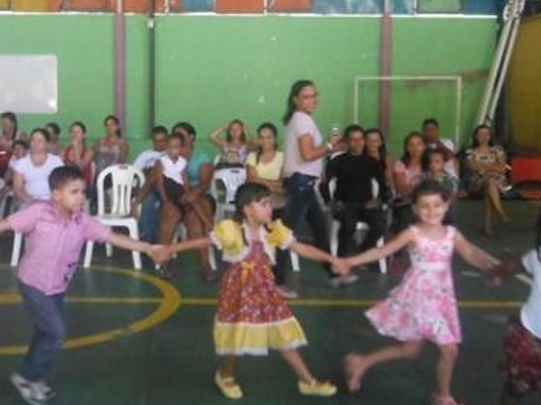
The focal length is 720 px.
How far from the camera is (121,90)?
11.9 m

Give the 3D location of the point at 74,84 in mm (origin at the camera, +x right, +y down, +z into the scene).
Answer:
(-3304, -1995, 11916)

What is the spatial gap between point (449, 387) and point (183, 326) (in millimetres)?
1931

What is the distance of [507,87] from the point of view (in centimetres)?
1265

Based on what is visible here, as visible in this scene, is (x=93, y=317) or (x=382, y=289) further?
(x=382, y=289)

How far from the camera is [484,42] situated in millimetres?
12338

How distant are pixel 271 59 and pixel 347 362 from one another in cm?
870

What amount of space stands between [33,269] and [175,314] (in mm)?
1854

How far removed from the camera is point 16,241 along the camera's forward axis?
689cm

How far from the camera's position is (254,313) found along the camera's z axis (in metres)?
3.77

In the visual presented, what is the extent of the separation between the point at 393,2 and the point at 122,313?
8545mm

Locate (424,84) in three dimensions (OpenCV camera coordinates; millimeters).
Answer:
(2596, -2009, 12318)

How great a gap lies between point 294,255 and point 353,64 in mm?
5894

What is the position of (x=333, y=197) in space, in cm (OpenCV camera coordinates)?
(57, -5, 673)

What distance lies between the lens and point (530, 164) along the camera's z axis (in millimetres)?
10554

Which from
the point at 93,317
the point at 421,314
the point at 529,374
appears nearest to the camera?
the point at 529,374

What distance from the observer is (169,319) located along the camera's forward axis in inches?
208

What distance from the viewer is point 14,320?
5.14m

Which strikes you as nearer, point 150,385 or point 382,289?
point 150,385

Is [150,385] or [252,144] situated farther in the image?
[252,144]

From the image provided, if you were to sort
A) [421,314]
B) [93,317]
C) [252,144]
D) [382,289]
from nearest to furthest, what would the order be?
[421,314], [93,317], [382,289], [252,144]

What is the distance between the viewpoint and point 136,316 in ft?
17.5

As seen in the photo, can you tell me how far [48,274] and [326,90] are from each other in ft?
29.7
